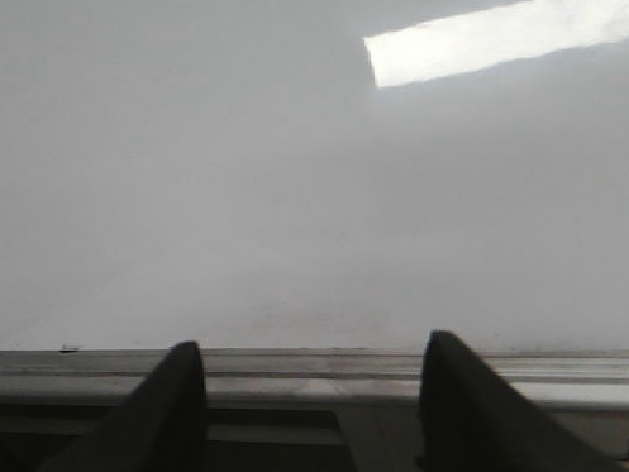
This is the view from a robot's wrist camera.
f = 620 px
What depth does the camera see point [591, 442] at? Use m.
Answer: Estimated at 0.32 m.
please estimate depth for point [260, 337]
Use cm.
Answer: Roughly 26 cm.
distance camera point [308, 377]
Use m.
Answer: Close to 0.25 m.
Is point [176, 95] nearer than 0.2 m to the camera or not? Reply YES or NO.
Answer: NO
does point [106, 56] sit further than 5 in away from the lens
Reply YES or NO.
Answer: YES
